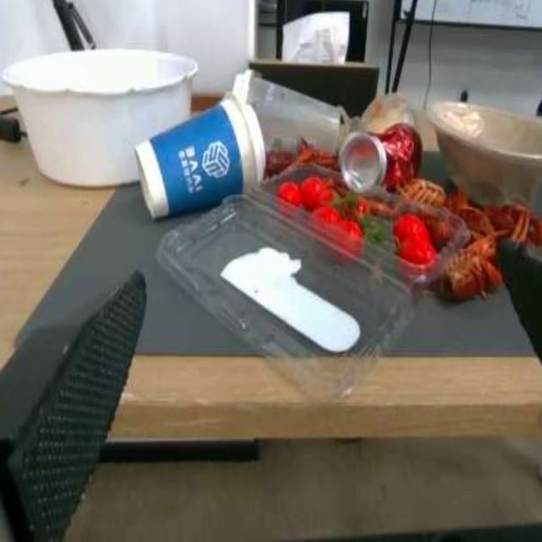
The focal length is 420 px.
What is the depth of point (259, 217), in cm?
38.6
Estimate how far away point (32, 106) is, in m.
0.433
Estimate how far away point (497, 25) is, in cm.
246.8
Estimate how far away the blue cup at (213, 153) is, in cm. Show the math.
Physical size ≈ 12.2 cm
Edges: (142, 189), (260, 130)
Size in the image = sqrt((260 - 142)^2 + (189 - 130)^2) = 132 px
Depth = focal length * physical size / size in the image = 420 * 12.2 / 132 = 38.8 cm
